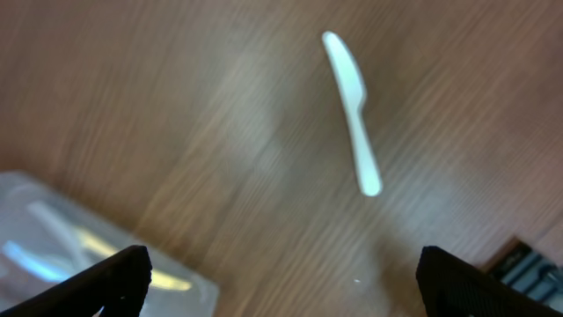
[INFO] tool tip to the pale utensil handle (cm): 24
